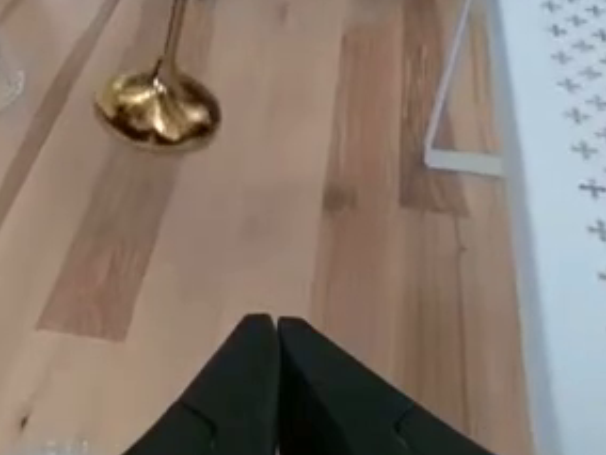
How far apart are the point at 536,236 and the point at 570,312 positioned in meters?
0.024

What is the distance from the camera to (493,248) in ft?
1.306

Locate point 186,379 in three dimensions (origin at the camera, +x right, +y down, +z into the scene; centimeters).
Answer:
(-5.6, 7.2, 32.6)

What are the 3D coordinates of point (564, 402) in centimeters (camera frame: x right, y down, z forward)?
(5.6, 3.8, 16.0)

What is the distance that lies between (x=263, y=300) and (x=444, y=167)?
14.8 centimetres

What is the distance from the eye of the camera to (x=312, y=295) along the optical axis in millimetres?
366

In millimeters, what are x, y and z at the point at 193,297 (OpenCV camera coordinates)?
(-58, 37, 357)

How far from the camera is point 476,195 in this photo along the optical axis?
1.391ft

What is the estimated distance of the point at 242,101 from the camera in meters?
0.467

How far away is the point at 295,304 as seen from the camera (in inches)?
14.19

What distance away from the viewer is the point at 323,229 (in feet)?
1.299

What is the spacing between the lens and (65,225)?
38.1 cm

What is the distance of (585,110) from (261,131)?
246 millimetres

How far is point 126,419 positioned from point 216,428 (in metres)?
0.262

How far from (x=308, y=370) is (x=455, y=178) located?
363 mm

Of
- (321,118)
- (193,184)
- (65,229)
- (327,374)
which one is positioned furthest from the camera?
(321,118)

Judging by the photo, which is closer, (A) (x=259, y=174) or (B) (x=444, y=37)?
(A) (x=259, y=174)

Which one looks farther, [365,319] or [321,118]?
[321,118]

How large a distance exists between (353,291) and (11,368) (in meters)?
0.176

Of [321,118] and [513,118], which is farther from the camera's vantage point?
[321,118]

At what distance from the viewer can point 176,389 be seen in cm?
32.2

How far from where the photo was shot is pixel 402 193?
0.421m

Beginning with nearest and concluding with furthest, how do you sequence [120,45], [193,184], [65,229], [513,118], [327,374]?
[327,374] → [513,118] → [65,229] → [193,184] → [120,45]
